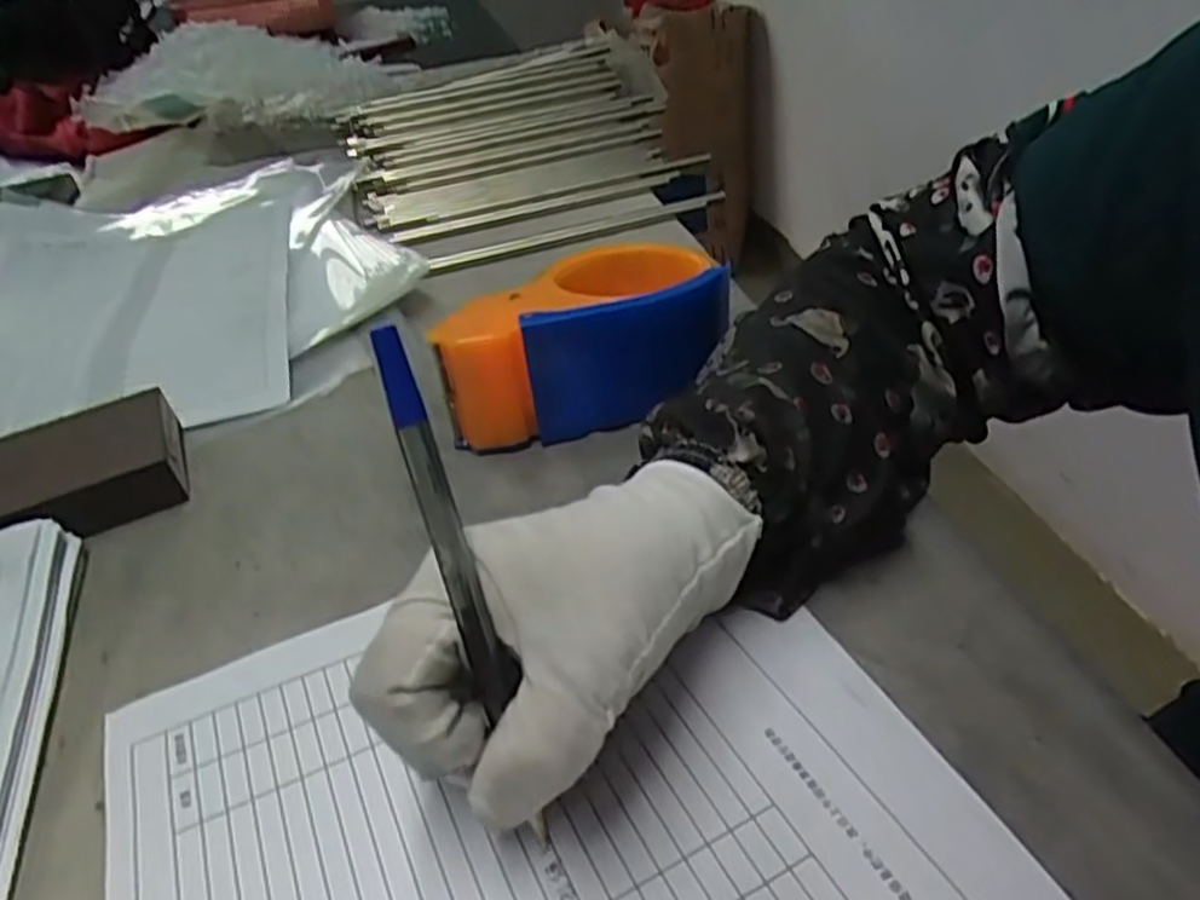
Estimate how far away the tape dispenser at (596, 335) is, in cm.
38.3
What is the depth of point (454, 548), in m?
0.201
